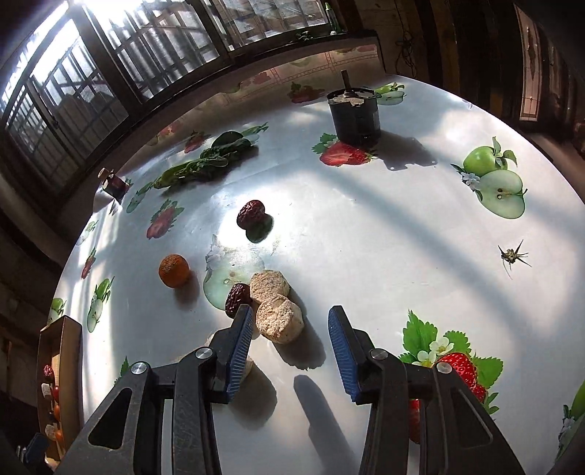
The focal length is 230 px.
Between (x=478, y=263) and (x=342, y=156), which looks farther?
(x=342, y=156)

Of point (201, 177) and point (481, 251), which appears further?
point (201, 177)

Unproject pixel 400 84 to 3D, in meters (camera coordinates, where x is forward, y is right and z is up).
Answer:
(0.284, 0.202, 0.304)

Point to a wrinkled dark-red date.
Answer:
(237,299)

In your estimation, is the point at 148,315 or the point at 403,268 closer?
the point at 403,268

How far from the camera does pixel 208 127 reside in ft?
1.468

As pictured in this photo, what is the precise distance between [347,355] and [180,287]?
180mm

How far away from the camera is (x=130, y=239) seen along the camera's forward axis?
11.94 inches

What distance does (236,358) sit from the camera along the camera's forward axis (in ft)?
0.257

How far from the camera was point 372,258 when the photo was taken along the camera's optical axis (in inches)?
6.05

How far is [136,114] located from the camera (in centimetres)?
92.7

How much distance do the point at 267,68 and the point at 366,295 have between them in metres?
1.137

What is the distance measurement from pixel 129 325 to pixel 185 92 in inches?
44.87

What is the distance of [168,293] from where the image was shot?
202 mm

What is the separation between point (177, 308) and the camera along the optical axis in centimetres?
18.8

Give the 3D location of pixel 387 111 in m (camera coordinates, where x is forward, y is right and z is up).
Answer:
(0.264, 0.146, 0.210)

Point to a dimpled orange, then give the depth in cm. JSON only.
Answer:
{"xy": [174, 270], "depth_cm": 18.5}

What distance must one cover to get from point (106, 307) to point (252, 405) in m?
0.259

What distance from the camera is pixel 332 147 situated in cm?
24.8

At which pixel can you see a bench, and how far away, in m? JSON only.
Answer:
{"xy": [366, 234], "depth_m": 0.167}
